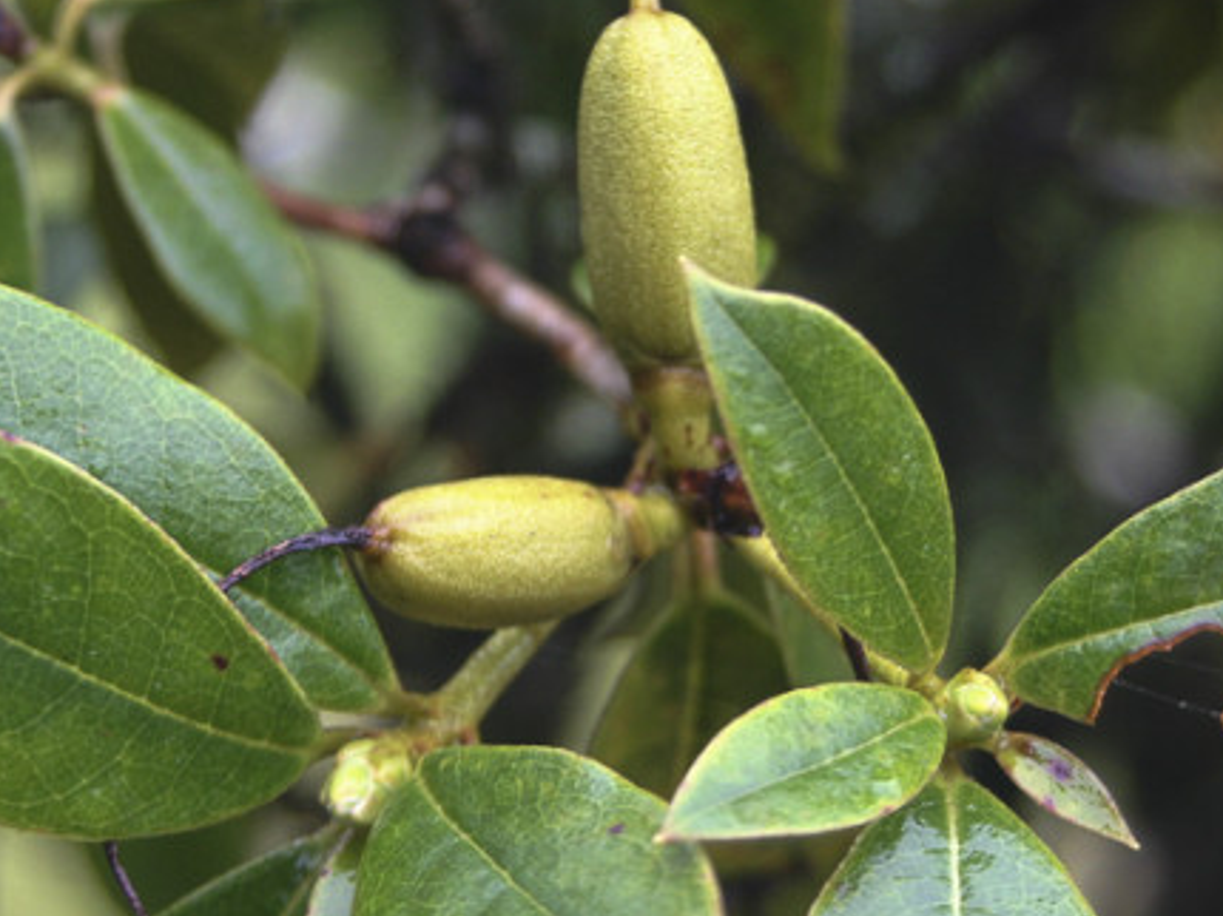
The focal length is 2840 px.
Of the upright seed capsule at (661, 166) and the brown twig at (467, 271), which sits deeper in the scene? The brown twig.
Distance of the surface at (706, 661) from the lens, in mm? Somewhere near 217 millimeters.
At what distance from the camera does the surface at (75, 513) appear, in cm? 17.3 centimeters.
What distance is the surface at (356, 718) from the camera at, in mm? I'd say 189 millimeters.
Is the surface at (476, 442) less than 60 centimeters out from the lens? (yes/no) Yes
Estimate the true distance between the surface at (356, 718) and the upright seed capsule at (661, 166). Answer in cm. Around 4.2 centimeters, point to point.
